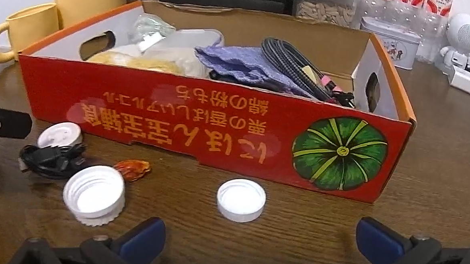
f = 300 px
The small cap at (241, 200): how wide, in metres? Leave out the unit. 0.031
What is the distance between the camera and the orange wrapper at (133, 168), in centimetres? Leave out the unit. 19.5
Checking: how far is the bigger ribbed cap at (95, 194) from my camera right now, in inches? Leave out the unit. 6.5
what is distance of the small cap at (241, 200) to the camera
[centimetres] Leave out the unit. 18.5
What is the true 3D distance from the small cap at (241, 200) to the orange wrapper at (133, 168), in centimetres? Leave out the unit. 7.9
